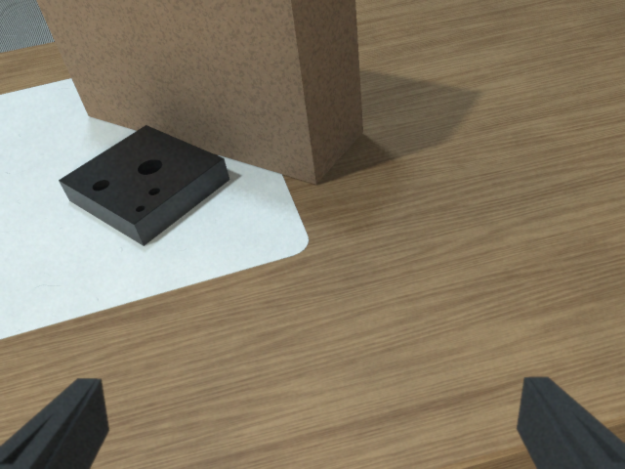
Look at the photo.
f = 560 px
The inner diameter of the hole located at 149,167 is 1.6 cm.
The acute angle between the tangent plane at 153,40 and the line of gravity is 0°.
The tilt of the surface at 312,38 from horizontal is 90°.
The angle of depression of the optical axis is 43°.
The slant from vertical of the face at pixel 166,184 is 90°.
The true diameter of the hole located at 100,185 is 1.1 cm.
